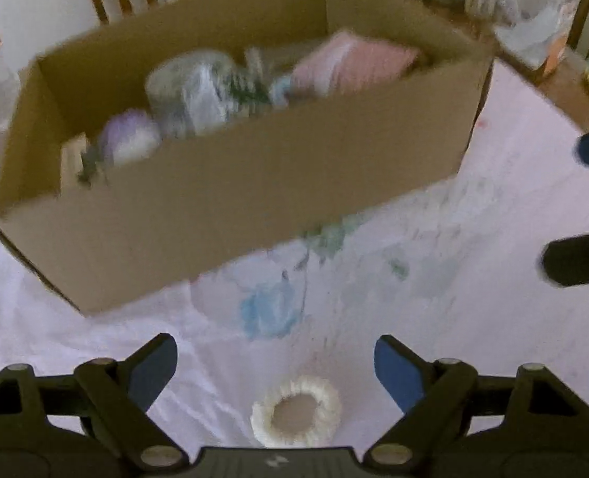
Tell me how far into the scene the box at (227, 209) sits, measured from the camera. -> approximately 8.0 inches
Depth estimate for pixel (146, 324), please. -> approximately 8.8 inches
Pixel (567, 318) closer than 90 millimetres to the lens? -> no
